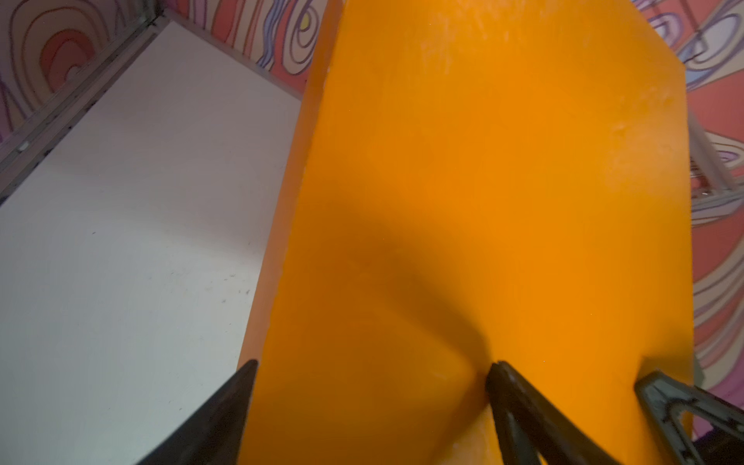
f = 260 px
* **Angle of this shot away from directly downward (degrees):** 35
